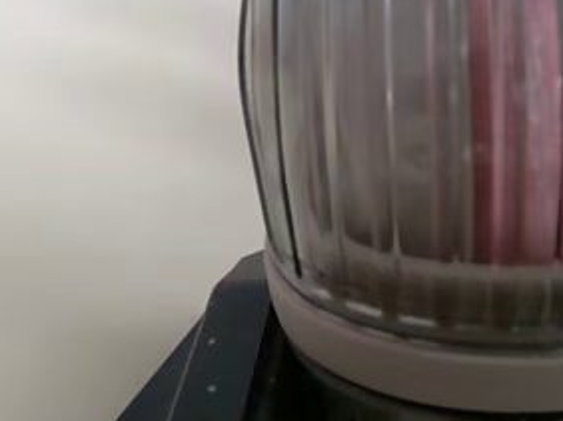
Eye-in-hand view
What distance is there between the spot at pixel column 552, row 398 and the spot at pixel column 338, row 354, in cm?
1.8 cm.
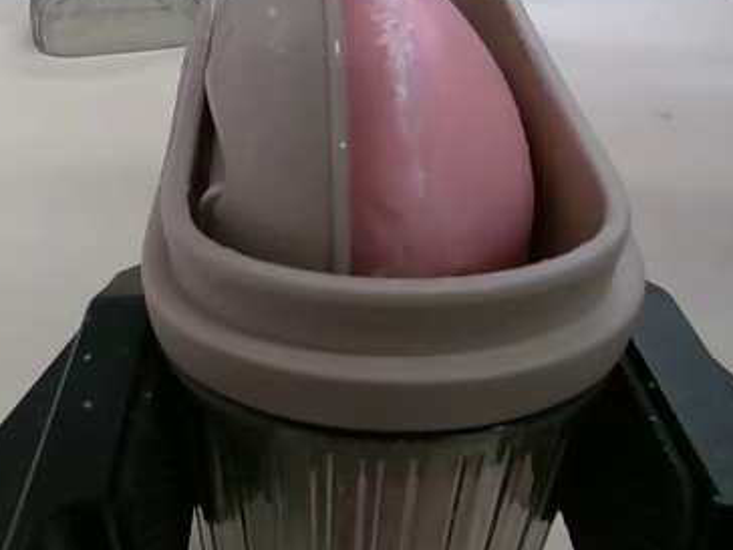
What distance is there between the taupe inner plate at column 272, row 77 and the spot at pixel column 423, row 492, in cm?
3.6 cm.
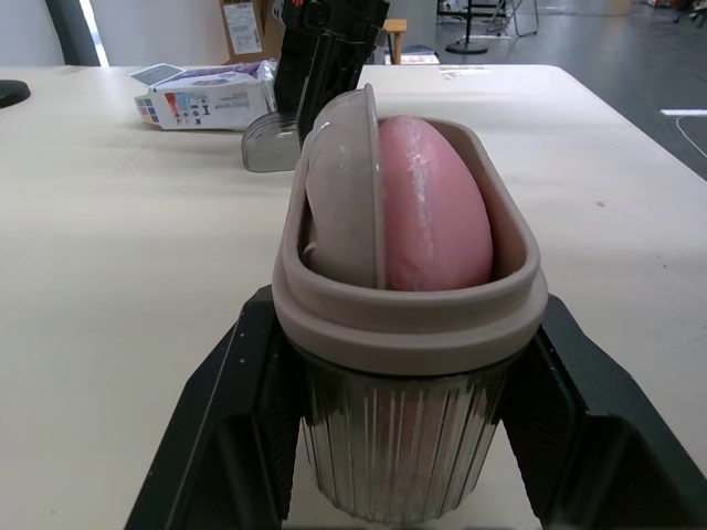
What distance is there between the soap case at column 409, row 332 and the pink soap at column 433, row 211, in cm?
1.9 cm.
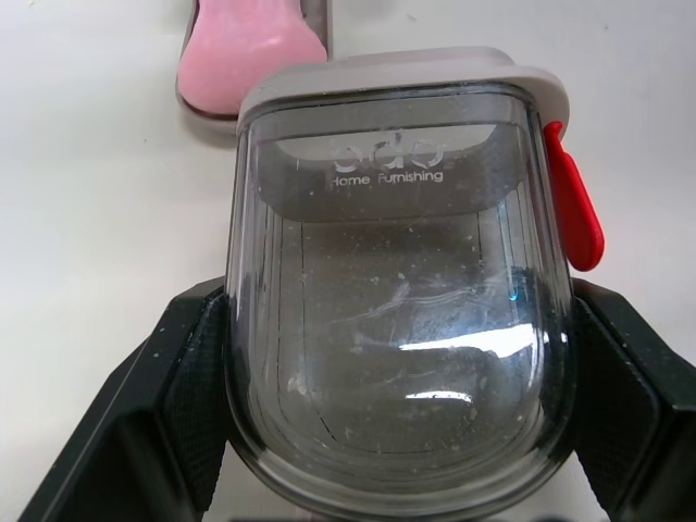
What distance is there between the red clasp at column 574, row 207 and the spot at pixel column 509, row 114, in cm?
2.5 cm.
